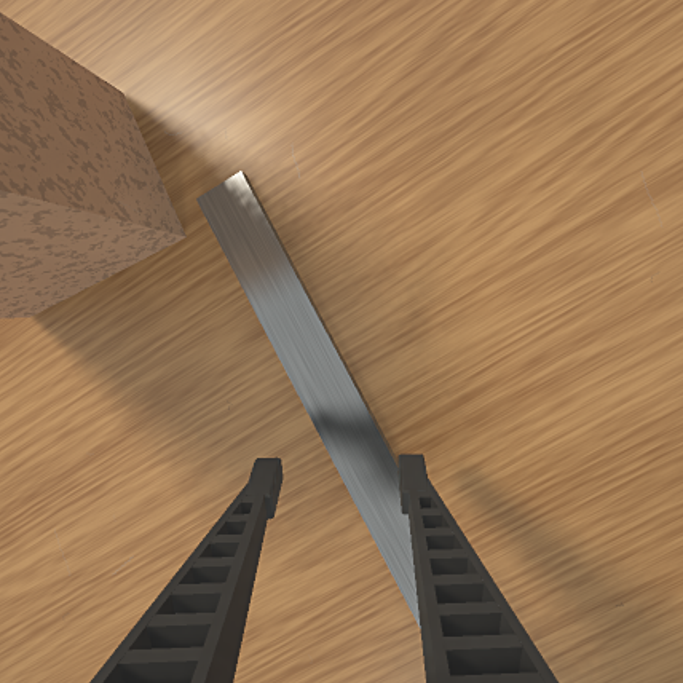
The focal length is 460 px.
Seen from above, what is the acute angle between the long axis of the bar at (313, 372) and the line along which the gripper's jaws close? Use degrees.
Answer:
62°.
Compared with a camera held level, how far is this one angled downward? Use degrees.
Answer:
77°.
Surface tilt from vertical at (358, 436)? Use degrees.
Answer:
90°.
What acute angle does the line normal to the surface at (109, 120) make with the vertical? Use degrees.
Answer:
90°.
